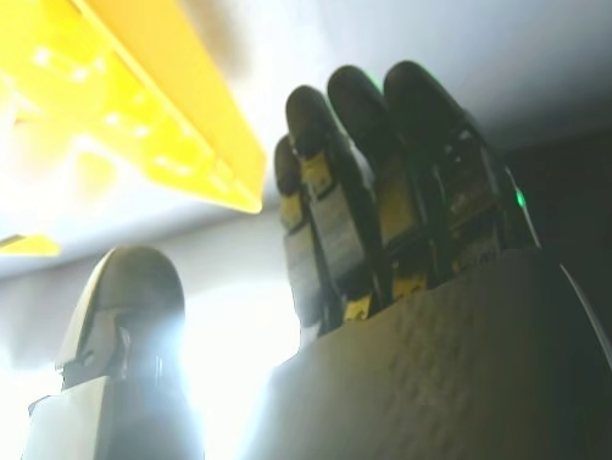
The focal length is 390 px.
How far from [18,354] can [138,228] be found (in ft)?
0.64

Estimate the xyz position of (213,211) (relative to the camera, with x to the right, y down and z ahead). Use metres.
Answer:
(-0.085, -0.017, 0.375)

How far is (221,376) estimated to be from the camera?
15.28 inches

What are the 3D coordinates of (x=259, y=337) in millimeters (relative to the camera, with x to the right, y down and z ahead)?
(-46, 105, 389)

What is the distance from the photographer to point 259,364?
38.6 cm

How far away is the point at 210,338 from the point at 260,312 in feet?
0.18

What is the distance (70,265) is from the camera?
1.396 ft

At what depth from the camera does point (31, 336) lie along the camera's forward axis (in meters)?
0.42

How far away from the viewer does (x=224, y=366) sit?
0.39 metres

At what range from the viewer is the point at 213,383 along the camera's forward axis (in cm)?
38.8

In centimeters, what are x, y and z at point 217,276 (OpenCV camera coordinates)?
(-8.7, 4.6, 39.8)

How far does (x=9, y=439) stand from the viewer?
41.4 cm

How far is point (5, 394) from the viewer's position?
418mm

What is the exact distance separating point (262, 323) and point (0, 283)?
0.922ft

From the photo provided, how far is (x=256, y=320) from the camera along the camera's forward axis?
1.283 feet
